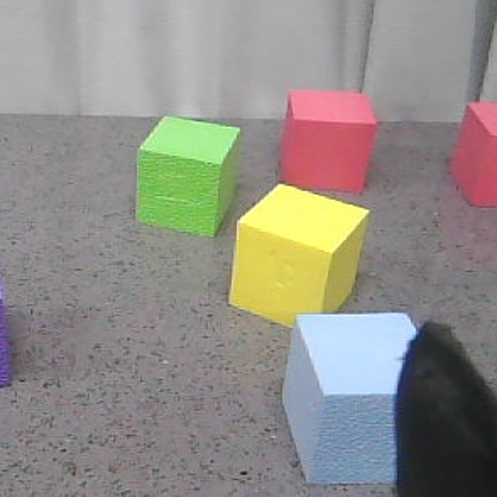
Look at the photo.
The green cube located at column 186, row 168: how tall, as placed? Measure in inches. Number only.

2.4

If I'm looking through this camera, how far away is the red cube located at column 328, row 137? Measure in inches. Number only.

24.7

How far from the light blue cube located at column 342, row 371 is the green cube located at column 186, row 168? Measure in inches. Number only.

8.8

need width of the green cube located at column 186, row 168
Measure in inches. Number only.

2.7

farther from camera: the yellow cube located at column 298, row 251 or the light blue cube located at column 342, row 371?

yellow cube

